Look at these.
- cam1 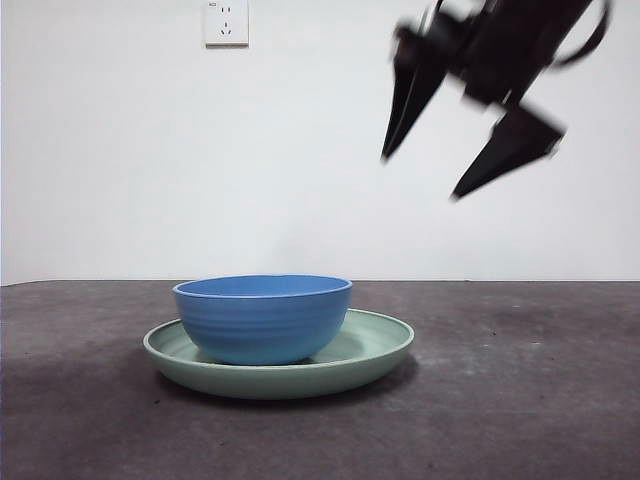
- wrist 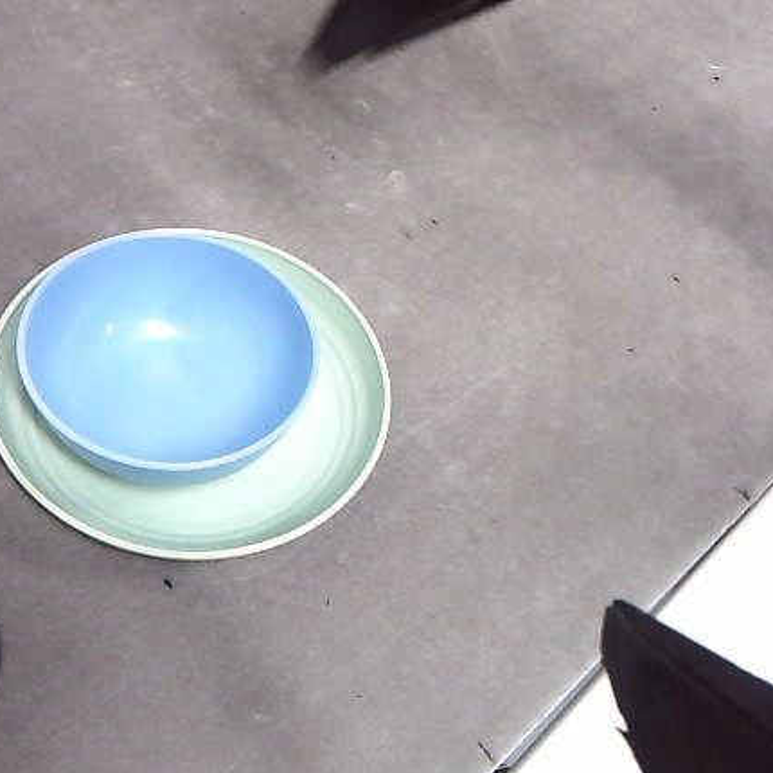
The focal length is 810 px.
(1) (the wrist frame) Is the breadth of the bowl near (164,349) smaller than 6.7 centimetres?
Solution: no
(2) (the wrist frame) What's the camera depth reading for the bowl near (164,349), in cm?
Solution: 43.5 centimetres
